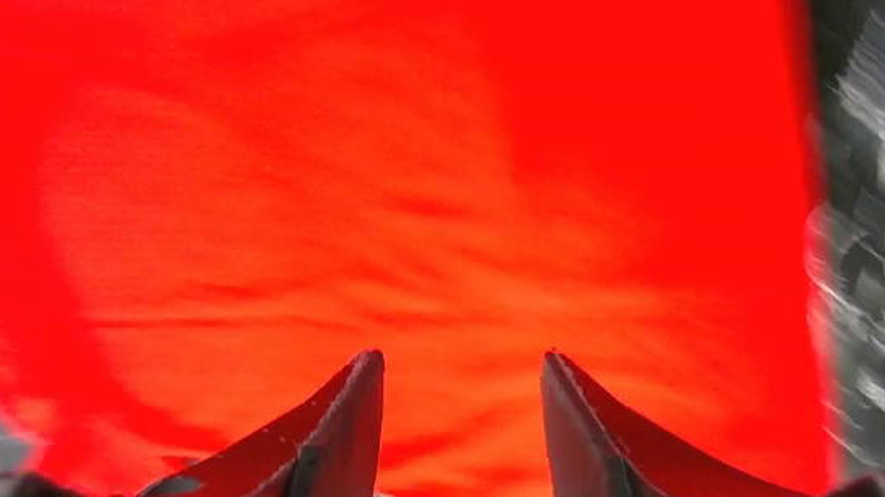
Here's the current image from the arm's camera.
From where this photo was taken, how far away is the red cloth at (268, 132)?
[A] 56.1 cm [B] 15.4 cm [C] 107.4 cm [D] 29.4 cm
[D] 29.4 cm
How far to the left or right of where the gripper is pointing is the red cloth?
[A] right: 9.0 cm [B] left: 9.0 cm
[B] left: 9.0 cm
